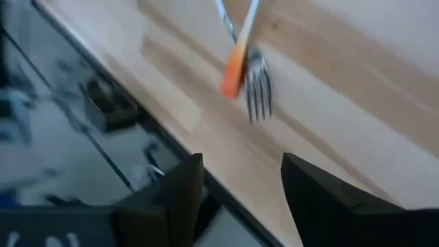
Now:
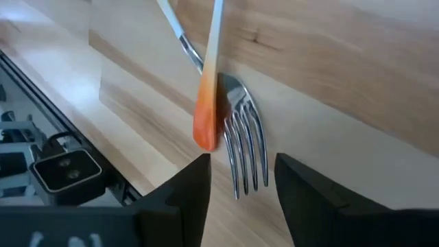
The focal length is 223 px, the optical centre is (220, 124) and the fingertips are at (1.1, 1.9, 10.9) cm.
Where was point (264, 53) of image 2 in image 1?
[279, 37]
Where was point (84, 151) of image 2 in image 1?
[122, 95]
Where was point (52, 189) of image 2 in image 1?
[104, 112]
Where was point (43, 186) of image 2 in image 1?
[97, 110]
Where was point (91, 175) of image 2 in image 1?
[130, 112]
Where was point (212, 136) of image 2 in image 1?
[235, 88]
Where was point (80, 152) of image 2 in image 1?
[119, 96]
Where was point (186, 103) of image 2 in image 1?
[218, 64]
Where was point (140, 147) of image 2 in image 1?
[172, 94]
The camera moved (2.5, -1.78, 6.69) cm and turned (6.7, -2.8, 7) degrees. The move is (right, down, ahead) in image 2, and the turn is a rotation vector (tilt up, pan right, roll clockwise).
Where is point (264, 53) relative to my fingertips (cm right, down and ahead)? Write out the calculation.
Same point in image 1: (279, 37)
Lens distortion: small
Corrected for the turn = (279, 37) rotated by (-6.7, 2.8, -7) degrees = (279, 58)
Parallax in x = 279 - 264 = 15 px
Pixels from centre = 279 - 220 = 59 px
Depth = (focal length * move right - pixels from centre * move ahead) / parallax = (223 * 2.5 - 59 * 6.69) / 15 = (557.5 - 394.71) / 15 = 162.79 / 15 = 10.9 cm
Right of the camera = (x - centre x) * depth / focal length = (264 - 220) * 10.9 / 223 = 2.2 cm
Down from the camera = (y - centre y) * depth / focal length = (53 - 124) * 10.9 / 223 = -3.5 cm
Offset = (right, down, depth) - fingertips = (2.2, -3.5, 10.9) - (1.1, 1.9, 10.9) = (1.1, -5.4, 0.0) cm
Between the fingers? no
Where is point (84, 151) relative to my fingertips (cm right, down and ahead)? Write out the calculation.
Same point in image 1: (122, 95)
Lens distortion: small
Corrected for the turn = (122, 95) rotated by (-6.7, 2.8, -7) degrees = (134, 133)
Parallax in x = 134 - 84 = 50 px
Pixels from centre = 134 - 220 = -86 px
Depth = (focal length * move right - pixels from centre * move ahead) / parallax = (223 * 2.5 - (-86) * 6.69) / 50 = (557.5 - (-575.34)) / 50 = 1132.84 / 50 = 22.7 cm
Right of the camera = (x - centre x) * depth / focal length = (84 - 220) * 22.7 / 223 = -13.8 cm
Down from the camera = (y - centre y) * depth / focal length = (151 - 124) * 22.7 / 223 = 2.7 cm
Offset = (right, down, depth) - fingertips = (-13.8, 2.7, 22.7) - (1.1, 1.9, 10.9) = (-14.9, 0.8, 11.8) cm
Between the fingers? no
